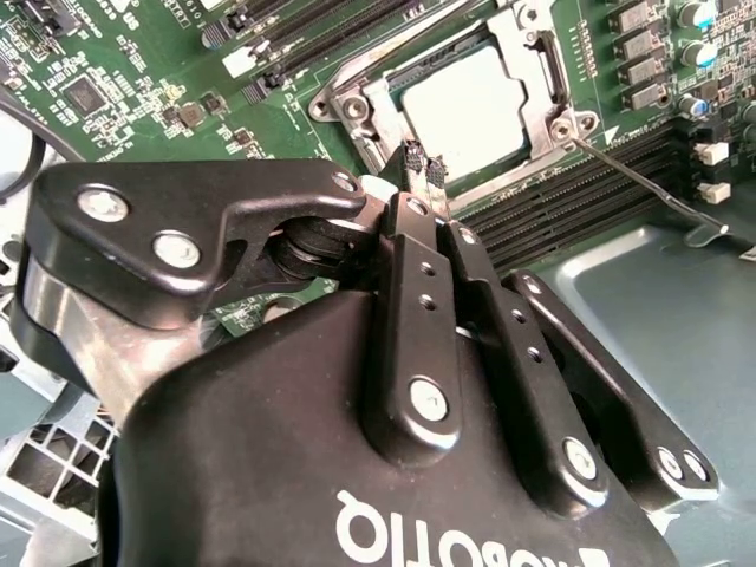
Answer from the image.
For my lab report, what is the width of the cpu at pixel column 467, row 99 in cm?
Something like 4.1 cm.
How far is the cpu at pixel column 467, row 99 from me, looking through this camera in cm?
17.4 cm or so.
